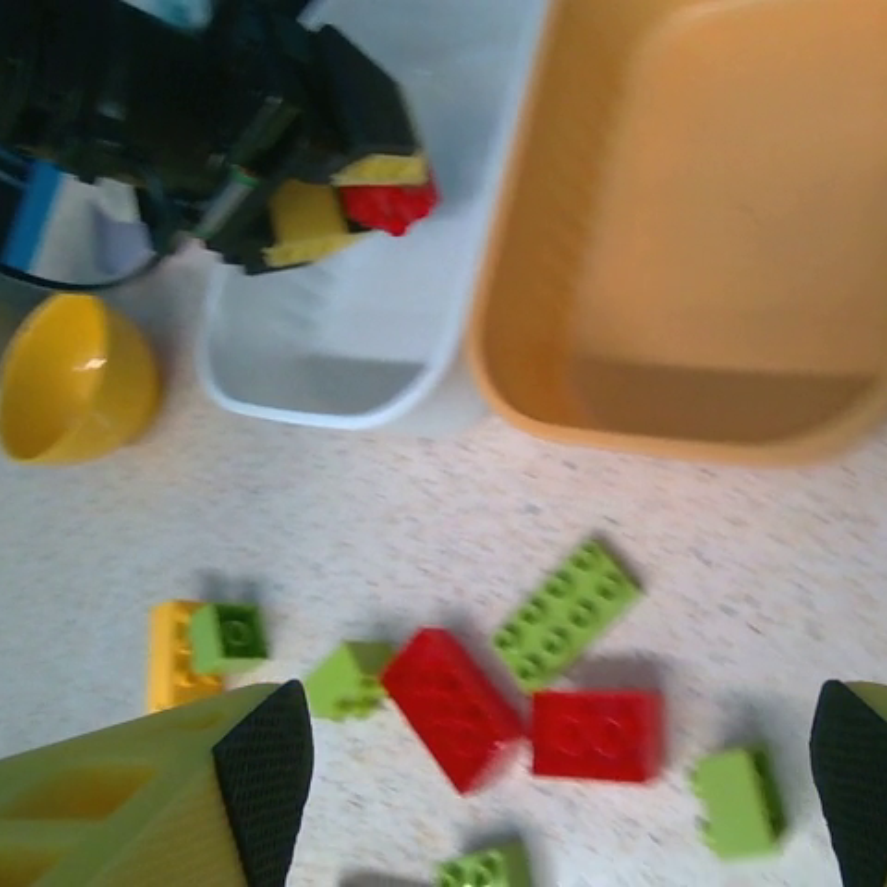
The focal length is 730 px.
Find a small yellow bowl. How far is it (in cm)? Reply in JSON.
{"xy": [74, 379], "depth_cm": 47.8}
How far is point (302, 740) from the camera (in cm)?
9.1
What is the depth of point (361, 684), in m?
0.313
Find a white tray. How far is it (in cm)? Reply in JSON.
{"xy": [328, 379], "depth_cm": 40.2}
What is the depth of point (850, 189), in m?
0.291
